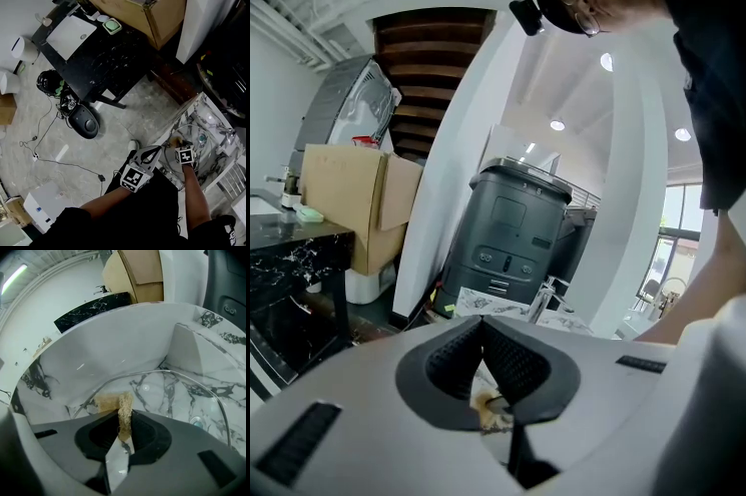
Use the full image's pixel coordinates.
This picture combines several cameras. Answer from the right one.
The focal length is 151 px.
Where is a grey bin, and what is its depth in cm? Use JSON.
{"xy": [517, 234], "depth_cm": 73.9}
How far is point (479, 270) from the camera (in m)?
0.762
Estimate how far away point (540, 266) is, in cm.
78.3
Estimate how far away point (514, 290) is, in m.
0.788
